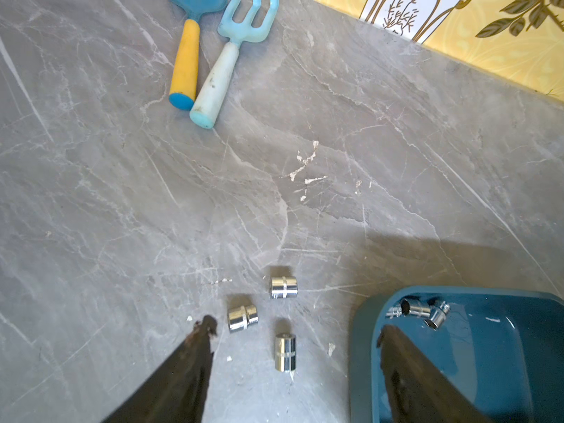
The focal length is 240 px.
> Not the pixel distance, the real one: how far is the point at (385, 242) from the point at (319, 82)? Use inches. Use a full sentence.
The 3D distance between the point at (385, 242) and the point at (319, 82) comes to 8.3 inches.
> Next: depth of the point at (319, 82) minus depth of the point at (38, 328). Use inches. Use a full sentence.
Seen from the camera, the point at (319, 82) lies further off than the point at (38, 328) by about 4.2 inches.
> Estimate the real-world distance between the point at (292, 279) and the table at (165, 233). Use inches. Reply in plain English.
Straight-line distance, the point at (292, 279) to the table at (165, 233): 5.1 inches.
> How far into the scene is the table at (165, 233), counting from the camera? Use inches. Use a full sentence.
Relative to the camera, the table at (165, 233) sits at a depth of 9.2 inches.
